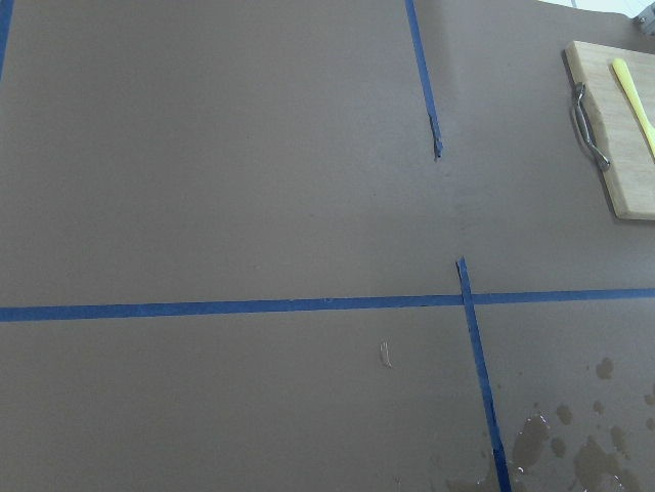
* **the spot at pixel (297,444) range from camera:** 14 inches
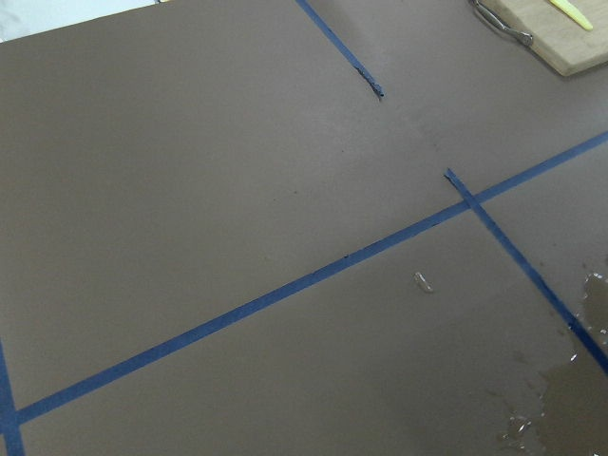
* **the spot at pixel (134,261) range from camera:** 14 inches
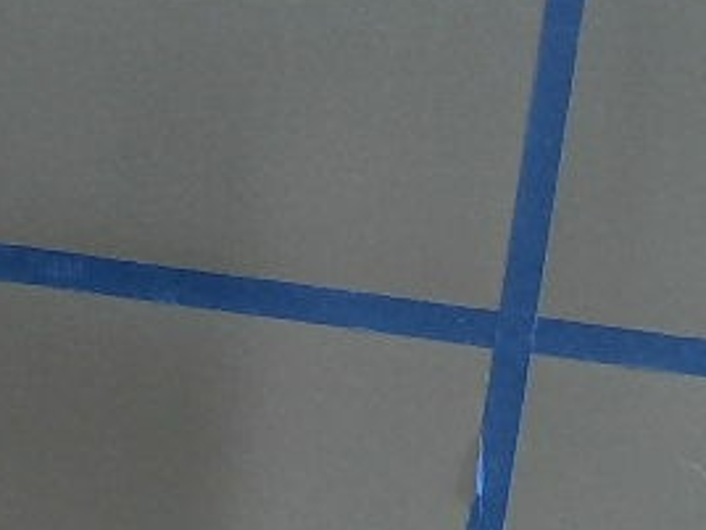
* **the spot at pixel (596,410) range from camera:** 13 inches
